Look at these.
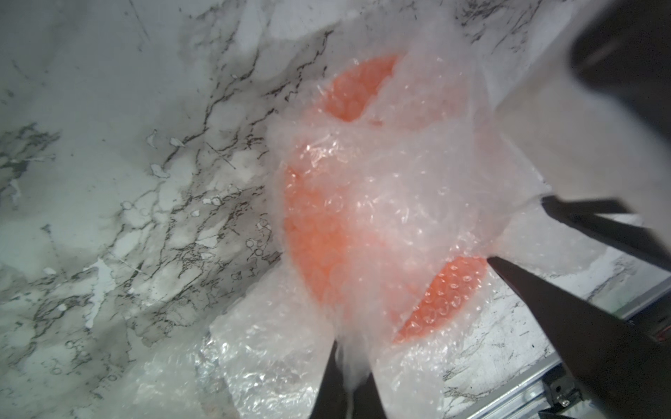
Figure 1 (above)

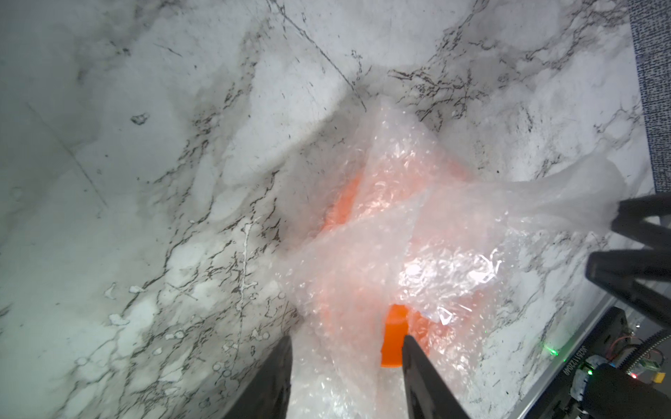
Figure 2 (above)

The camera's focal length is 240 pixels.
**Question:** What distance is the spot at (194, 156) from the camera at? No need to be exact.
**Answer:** 14 centimetres

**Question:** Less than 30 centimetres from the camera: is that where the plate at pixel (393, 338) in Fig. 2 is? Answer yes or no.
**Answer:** Yes

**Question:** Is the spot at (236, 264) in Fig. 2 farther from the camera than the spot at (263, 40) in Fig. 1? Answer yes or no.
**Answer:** Yes

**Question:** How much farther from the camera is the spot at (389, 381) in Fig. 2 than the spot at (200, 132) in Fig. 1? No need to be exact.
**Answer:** 5 centimetres

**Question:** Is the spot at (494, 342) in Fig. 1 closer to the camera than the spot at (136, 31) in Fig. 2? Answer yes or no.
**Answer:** No

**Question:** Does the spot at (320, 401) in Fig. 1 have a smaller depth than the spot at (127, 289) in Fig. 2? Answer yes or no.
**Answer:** Yes

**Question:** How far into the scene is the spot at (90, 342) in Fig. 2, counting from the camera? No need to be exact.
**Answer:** 13 centimetres

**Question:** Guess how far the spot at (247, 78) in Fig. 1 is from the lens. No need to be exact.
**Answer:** 13 centimetres

